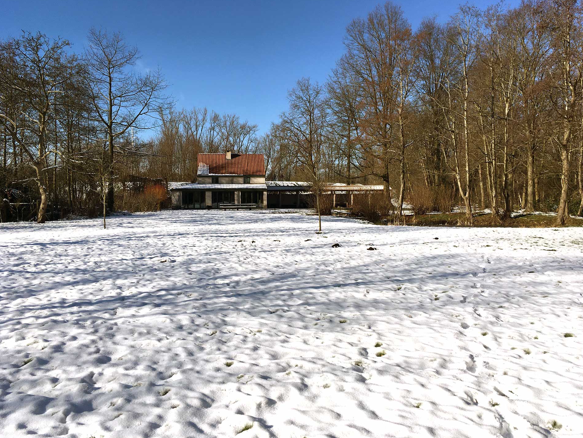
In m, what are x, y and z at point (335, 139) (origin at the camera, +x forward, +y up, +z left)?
(32.50, 7.97, -4.37)

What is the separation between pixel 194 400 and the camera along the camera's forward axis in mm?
2539

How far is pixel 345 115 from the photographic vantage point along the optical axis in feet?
105

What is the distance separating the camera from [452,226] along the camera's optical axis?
59.6 ft

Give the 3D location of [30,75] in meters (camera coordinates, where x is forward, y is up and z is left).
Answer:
(16.39, 7.23, 13.22)

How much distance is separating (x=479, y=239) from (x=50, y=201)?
22.8 meters

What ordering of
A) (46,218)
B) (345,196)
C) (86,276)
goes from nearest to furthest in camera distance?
(86,276) < (46,218) < (345,196)

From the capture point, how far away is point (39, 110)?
16.2 m

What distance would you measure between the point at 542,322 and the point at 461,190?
58.0ft

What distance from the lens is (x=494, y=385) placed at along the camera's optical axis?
2.74 m

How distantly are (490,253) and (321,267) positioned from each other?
4.82 m

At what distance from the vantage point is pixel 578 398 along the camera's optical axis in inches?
99.7

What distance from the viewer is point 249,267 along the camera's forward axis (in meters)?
7.03

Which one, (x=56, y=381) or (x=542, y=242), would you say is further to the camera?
(x=542, y=242)

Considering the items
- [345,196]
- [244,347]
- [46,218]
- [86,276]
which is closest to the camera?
[244,347]

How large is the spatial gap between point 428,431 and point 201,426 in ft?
5.09

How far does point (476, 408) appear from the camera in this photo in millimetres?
2438

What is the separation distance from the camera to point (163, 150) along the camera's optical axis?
4987 cm

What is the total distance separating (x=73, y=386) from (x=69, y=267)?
4.94 m

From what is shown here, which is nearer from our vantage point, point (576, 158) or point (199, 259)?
point (199, 259)

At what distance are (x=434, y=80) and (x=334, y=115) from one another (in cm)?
1024

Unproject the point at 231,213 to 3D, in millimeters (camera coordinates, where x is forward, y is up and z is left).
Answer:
(27870, 496, 5108)

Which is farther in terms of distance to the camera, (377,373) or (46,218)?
(46,218)
